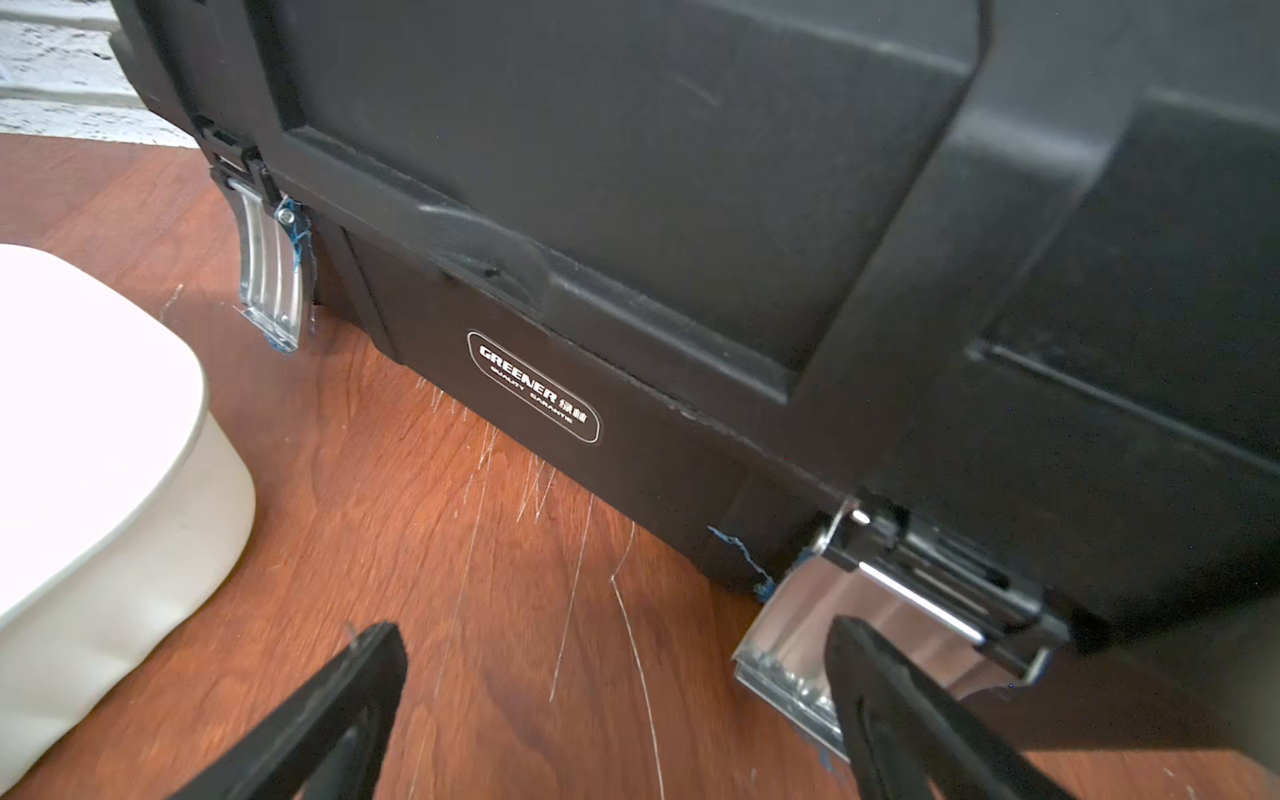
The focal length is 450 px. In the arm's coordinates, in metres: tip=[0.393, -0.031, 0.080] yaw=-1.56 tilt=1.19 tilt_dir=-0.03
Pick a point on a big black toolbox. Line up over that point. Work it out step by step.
Big black toolbox: at (692, 207)
Going straight down, the gripper lands at: (600, 708)
Error right in the image ≈ 0.007 m
Error up in the image ≈ 0.053 m
Image right, in the arm's axes = (cos(yaw), sin(yaw)) = (cos(-1.56), sin(-1.56)) = (0.011, -1.000)
Image up, in the arm's axes = (-sin(yaw), cos(yaw)) = (1.000, 0.011)
Move = error right × image right + error up × image up = 0.007 × (0.011, -1.000) + 0.053 × (1.000, 0.011) = (0.053, -0.006) m
Target = tip + move = (0.393, -0.031) + (0.053, -0.006) = (0.446, -0.037) m
Distance to move = √(0.053² + (-0.006)²) = 0.053 m
Lined up before the move (within 0.02 m)? 0.053 ≥ 0.02, so no
